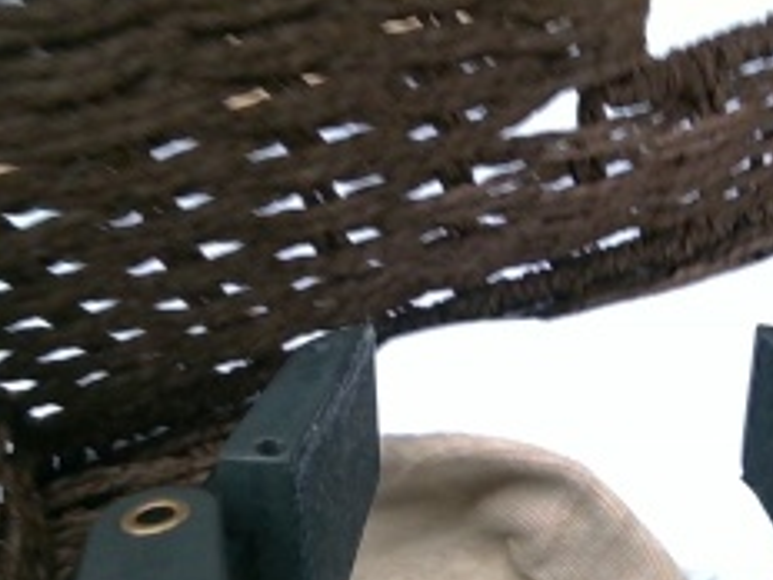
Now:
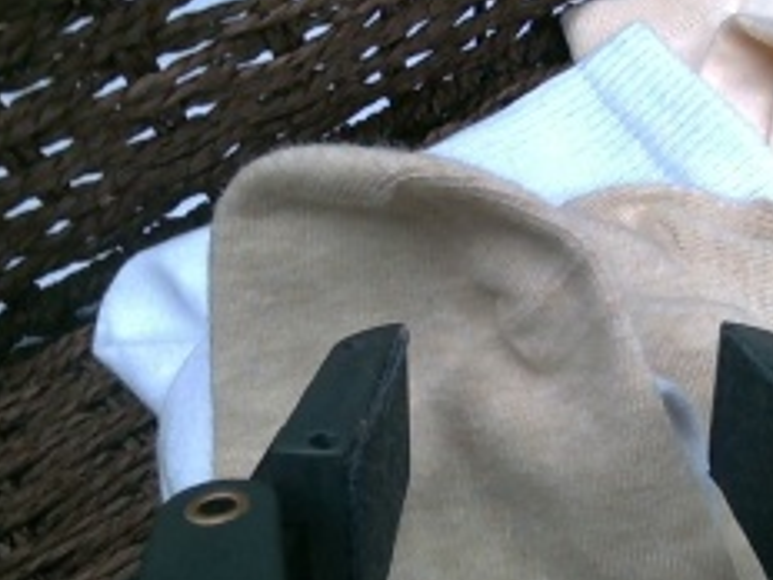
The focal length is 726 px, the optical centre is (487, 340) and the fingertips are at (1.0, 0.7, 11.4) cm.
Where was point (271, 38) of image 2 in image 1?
[577, 168]
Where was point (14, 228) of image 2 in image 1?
[298, 298]
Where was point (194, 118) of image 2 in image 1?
[484, 227]
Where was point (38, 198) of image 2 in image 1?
[326, 277]
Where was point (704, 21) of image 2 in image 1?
out of view
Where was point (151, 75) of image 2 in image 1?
[465, 186]
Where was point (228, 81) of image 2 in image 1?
[529, 201]
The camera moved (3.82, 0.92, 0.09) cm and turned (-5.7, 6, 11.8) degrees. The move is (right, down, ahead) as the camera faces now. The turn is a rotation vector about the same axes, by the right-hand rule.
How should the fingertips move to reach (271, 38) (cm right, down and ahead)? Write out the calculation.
Same point in image 1: (577, 168)
Lens distortion: small
Without the rotation = (577, 168) rotated by (5.7, -6, -11.8) degrees = (457, 84)
Disparity in x = 457 - 271 = 186 px
Pixels from centre = 457 - 487 = -30 px
Depth = (focal length * move right - pixels from centre * move ahead) / disparity = (726 * 3.82 - (-30) * 0.09) / 186 = (2773.32 - (-2.7)) / 186 = 2776.02 / 186 = 14.9 cm
Right of the camera = (x - centre x) * depth / focal length = (271 - 487) * 14.9 / 726 = -4.4 cm
Down from the camera = (y - centre y) * depth / focal length = (38 - 340) * 14.9 / 726 = -6.2 cm
Offset = (right, down, depth) - fingertips = (-4.4, -6.2, 14.9) - (1.0, 0.7, 11.4) = (-5.4, -6.9, 3.5) cm
Between the fingers? no
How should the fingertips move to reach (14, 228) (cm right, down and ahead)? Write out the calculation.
Same point in image 1: (298, 298)
Lens distortion: small
Without the rotation = (298, 298) rotated by (5.7, -6, -11.8) degrees = (200, 272)
Disparity in x = 200 - 14 = 186 px
Pixels from centre = 200 - 487 = -287 px
Depth = (focal length * move right - pixels from centre * move ahead) / disparity = (726 * 3.82 - (-287) * 0.09) / 186 = (2773.32 - (-25.83)) / 186 = 2799.15 / 186 = 15.0 cm
Right of the camera = (x - centre x) * depth / focal length = (14 - 487) * 15.0 / 726 = -9.8 cm
Down from the camera = (y - centre y) * depth / focal length = (228 - 340) * 15.0 / 726 = -2.3 cm
Offset = (right, down, depth) - fingertips = (-9.8, -2.3, 15.0) - (1.0, 0.7, 11.4) = (-10.8, -3.0, 3.6) cm
Between the fingers? no
